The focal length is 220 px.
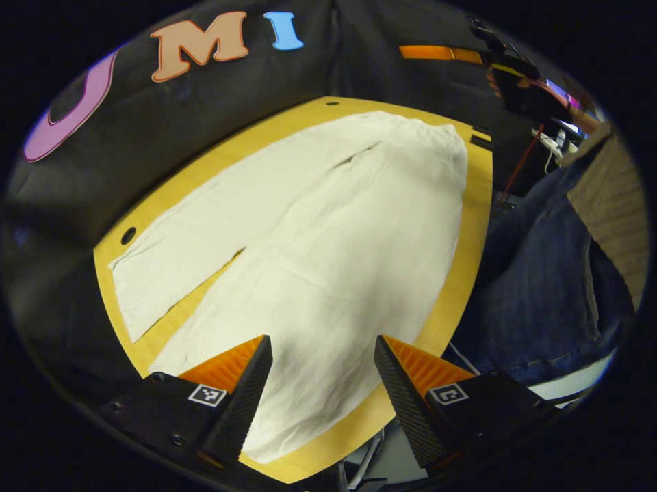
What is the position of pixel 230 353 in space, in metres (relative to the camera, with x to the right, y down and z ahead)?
(-0.059, 0.074, 0.108)

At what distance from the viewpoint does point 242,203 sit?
0.34 meters

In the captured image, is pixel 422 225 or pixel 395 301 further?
pixel 422 225

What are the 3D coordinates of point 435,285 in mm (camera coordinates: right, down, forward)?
(119, 50, 219)

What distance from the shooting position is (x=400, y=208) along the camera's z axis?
295 mm

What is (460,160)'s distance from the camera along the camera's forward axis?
0.36 m

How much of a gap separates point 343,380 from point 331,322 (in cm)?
7.1

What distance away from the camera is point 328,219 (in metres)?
0.29

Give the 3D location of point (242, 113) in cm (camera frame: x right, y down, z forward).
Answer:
(-26.3, -47.1, 52.7)

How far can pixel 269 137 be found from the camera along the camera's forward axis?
19.80 inches

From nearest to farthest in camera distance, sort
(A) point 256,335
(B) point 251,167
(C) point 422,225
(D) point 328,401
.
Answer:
(D) point 328,401 < (A) point 256,335 < (C) point 422,225 < (B) point 251,167

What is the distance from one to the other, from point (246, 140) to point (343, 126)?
264mm

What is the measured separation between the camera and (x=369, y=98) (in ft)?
2.33

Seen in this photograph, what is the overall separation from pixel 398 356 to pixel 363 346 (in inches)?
3.67

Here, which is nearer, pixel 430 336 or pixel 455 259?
pixel 430 336

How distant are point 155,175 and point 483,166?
797 millimetres

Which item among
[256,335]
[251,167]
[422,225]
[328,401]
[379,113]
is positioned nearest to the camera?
[328,401]

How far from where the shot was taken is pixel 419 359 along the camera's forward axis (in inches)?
3.95

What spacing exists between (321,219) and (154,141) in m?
0.50

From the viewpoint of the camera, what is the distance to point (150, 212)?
0.36 m

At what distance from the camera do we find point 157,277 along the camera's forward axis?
258 mm

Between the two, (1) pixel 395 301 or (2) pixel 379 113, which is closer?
(1) pixel 395 301

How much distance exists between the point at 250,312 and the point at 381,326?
14.2 centimetres
